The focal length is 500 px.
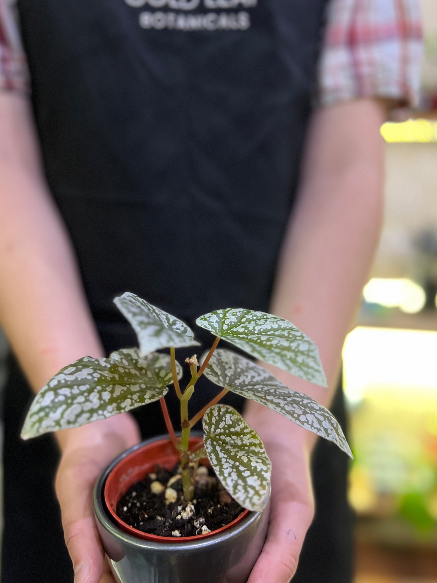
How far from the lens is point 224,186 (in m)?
0.67

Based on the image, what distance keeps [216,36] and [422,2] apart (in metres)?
1.36

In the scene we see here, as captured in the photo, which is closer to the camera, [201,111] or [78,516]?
[78,516]

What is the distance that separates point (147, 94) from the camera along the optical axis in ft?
2.10

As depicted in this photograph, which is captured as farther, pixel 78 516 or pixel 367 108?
pixel 367 108

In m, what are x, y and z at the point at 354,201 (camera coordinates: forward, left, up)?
(0.63, -0.17, 0.11)

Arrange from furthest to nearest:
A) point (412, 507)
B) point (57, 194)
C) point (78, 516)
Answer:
point (412, 507), point (57, 194), point (78, 516)

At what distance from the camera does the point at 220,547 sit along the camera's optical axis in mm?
335

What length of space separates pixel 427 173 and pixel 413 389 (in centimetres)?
74

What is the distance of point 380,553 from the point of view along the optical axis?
157 cm

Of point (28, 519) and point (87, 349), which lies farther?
point (28, 519)

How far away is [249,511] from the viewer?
358 mm

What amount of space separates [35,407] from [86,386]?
0.12 ft

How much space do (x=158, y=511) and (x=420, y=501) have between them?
1325 millimetres

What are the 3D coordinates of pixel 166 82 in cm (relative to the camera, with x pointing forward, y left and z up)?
(64, 7, 27)

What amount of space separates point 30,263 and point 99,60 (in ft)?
0.91

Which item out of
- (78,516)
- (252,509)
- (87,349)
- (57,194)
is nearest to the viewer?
(252,509)

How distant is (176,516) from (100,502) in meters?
0.06

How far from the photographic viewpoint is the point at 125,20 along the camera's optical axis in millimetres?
624

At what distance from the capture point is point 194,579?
342 millimetres

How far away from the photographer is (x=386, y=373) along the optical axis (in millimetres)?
1679

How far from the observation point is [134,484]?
426 mm

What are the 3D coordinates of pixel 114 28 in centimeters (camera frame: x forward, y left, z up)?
(62, 13, 33)
